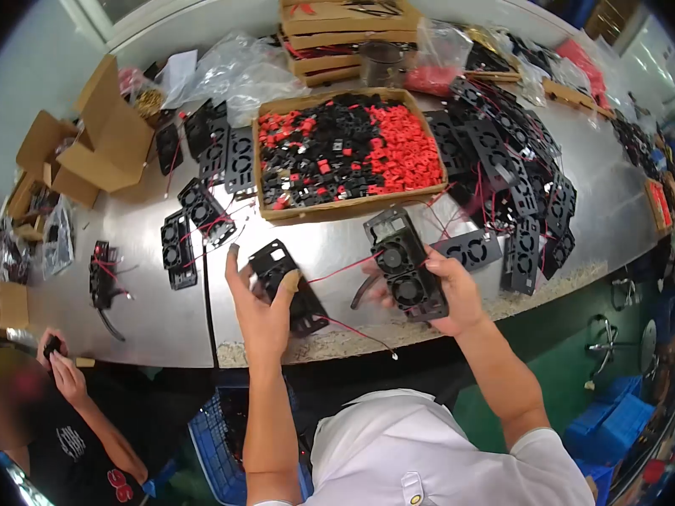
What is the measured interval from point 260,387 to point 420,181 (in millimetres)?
384

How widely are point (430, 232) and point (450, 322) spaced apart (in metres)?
0.163

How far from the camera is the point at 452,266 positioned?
260mm

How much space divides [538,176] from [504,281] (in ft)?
0.696

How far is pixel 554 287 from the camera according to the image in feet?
1.223

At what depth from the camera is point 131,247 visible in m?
0.402

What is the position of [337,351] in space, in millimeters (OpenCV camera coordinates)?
(0, 145, 364)

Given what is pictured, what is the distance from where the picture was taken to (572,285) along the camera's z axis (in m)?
0.371

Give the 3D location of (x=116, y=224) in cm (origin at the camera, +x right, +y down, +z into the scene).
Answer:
(-49.5, -6.7, 41.8)

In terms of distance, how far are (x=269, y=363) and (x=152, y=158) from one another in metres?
0.504

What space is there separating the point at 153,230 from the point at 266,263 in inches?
10.75

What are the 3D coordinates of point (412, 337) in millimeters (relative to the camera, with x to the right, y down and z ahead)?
(113, 126, 364)

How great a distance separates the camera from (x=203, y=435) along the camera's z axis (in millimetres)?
729

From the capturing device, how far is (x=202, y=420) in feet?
2.488

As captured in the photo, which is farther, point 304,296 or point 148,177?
point 148,177

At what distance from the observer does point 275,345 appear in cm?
29.4

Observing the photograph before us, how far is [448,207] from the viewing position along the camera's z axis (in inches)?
16.09

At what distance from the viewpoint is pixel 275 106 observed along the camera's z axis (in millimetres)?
443

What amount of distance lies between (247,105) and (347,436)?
23.97 inches
